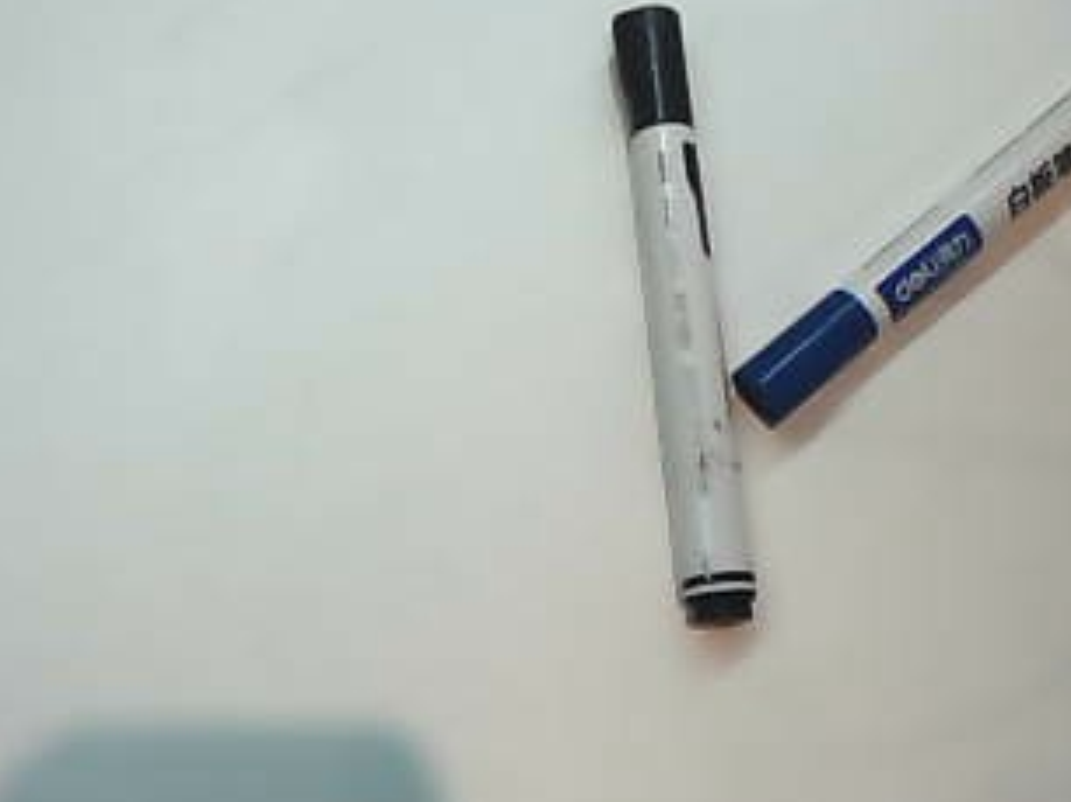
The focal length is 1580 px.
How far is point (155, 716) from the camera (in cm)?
33.2
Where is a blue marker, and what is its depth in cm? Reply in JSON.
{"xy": [964, 225], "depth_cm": 35.7}
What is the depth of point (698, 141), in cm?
37.9
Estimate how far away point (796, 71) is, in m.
0.385
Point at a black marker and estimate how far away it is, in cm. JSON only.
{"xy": [684, 327], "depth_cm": 35.1}
